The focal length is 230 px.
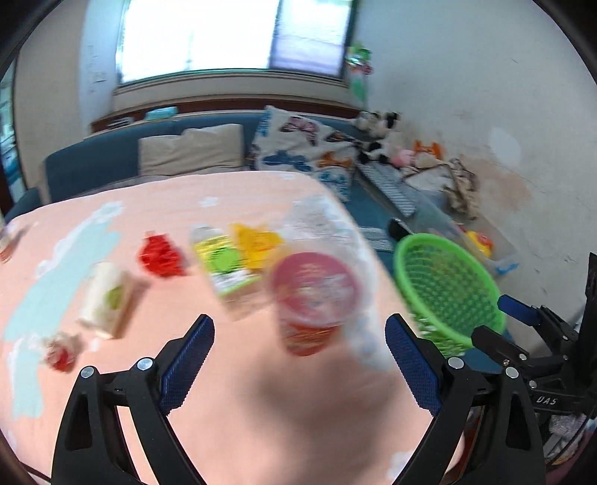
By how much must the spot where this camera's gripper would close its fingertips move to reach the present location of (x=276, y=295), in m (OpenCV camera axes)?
(-0.016, -0.003, 0.044)

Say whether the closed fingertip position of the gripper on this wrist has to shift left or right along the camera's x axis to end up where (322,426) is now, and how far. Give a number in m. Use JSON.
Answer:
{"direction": "right", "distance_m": 0.025}

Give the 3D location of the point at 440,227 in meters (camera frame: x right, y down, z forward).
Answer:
(0.533, -0.100, 0.737)

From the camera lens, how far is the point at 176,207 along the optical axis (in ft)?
1.382

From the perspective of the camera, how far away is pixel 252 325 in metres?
0.262

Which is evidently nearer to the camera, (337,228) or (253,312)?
(253,312)

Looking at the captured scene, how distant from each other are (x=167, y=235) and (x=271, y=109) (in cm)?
102.9

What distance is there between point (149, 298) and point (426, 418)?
1.267 feet

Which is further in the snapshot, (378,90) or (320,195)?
(378,90)

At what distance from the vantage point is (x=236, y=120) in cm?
107.4

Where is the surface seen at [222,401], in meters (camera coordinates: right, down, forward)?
(-0.077, 0.150, 0.188)

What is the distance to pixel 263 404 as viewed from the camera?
19.3 cm

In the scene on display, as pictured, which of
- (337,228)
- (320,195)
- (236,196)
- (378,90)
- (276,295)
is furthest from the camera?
(378,90)

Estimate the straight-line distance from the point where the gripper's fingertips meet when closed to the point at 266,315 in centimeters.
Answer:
15.6

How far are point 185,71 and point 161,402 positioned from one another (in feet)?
7.018

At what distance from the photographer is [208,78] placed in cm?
132.4

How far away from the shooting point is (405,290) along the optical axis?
12.33 inches

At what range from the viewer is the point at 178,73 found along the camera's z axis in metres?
1.235

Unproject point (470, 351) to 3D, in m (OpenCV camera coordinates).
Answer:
(0.572, 0.325, 0.548)

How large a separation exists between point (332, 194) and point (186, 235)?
0.352m

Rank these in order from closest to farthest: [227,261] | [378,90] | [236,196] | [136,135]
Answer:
[227,261]
[236,196]
[136,135]
[378,90]

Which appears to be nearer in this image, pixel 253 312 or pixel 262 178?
pixel 253 312

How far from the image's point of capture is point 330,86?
1.611 metres

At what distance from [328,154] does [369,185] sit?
0.305 meters

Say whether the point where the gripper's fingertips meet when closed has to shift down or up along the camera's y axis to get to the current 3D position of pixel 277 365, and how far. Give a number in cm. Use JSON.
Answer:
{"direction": "down", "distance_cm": 8.7}

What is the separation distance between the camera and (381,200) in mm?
1173

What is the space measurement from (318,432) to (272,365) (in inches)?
3.55
